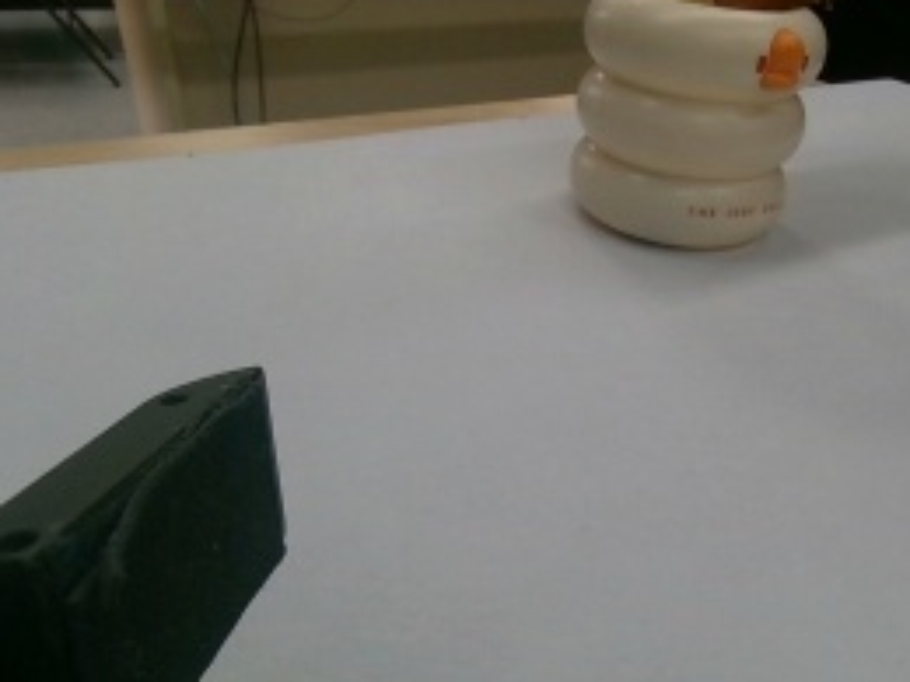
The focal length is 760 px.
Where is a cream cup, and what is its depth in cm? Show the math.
Position in the image: (687, 47)
Edges: (586, 14), (817, 70)
Size in pixels = √((817 − 586)² + (70 − 14)²) = 238 px
True size ≈ 9.8 cm
Depth = focal length × true size ÷ size in pixels = 760 × 9.8 ÷ 238 = 31.3 cm
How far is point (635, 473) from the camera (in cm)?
21.8
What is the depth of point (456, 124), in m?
0.47
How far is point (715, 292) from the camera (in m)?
0.31
